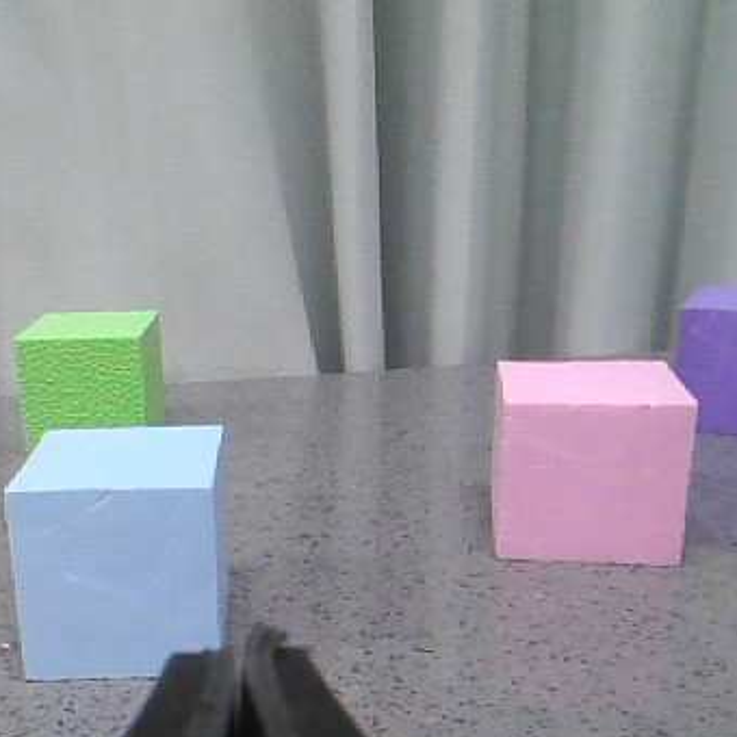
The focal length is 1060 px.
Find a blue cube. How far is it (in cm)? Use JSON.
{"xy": [115, 510], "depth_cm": 30.0}
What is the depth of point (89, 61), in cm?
58.5
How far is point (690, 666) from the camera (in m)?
0.31
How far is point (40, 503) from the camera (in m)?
0.30
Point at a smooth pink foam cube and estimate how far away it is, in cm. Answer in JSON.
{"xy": [592, 434], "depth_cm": 36.4}
